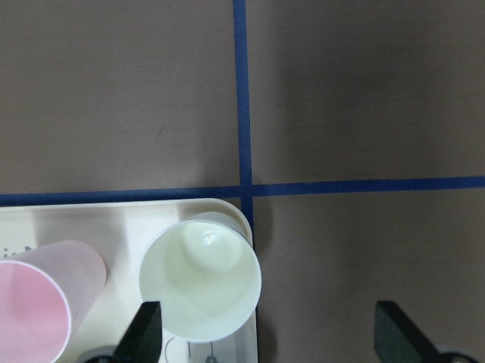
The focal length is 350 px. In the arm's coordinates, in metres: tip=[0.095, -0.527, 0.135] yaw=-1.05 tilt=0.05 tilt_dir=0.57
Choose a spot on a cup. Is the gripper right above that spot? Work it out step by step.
Cup: at (49, 313)
Spot straight below the gripper: (260, 240)
Offset right in the image ≈ -0.170 m
Offset up in the image ≈ -0.050 m
Image right, in the arm's axes = (cos(yaw), sin(yaw)) = (cos(-1.05), sin(-1.05)) = (0.498, -0.867)
Image up, in the arm's axes = (-sin(yaw), cos(yaw)) = (0.867, 0.498)
Move = offset right × image right + offset up × image up = -0.170 × (0.498, -0.867) + (-0.050) × (0.867, 0.498) = (-0.128, 0.122) m
New position = tip + move = (0.095, -0.527) + (-0.128, 0.122) = (-0.033, -0.405) m
Distance to move = √((-0.128)² + 0.122²) = 0.177 m
Lined up (within 0.02 m)? 0.177 ≥ 0.02, so no
